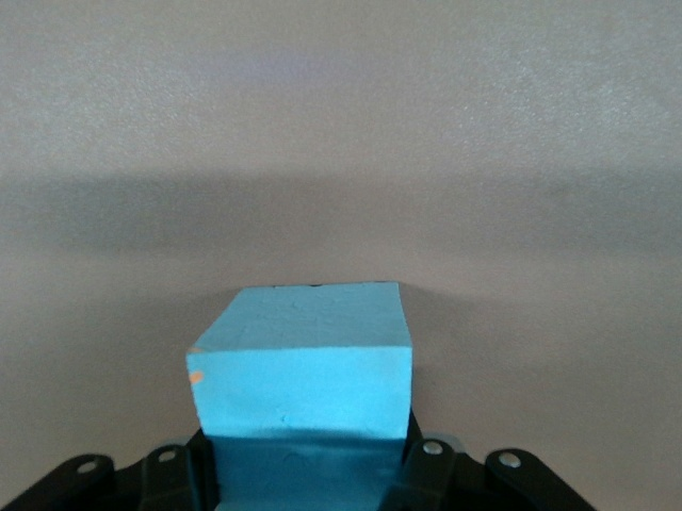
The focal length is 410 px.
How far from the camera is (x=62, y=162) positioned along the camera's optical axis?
6.30 inches

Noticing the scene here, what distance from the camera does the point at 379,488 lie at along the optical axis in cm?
12.3

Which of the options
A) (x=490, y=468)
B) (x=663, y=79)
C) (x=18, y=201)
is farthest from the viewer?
(x=18, y=201)

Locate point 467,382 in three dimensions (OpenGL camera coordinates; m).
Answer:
(0.052, -0.053, -0.173)

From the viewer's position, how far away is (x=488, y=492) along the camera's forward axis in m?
0.10

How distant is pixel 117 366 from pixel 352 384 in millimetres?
123

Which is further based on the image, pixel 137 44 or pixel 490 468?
pixel 137 44

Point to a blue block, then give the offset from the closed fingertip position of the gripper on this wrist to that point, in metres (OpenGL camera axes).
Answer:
(302, 357), offset (0.000, 0.033, 0.053)

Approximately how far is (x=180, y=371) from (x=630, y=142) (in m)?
0.20

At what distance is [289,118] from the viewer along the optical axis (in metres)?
0.15

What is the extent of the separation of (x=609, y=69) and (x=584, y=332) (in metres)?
0.10

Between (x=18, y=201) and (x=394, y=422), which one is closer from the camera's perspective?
(x=394, y=422)

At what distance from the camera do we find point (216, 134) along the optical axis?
154mm

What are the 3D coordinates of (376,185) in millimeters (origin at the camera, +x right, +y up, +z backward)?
(13, 27, -155)

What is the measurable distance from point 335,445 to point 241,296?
0.215ft

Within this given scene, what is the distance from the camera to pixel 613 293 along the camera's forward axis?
16.0 cm

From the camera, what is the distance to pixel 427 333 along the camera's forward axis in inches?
6.63

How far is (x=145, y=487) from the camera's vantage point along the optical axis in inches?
3.77
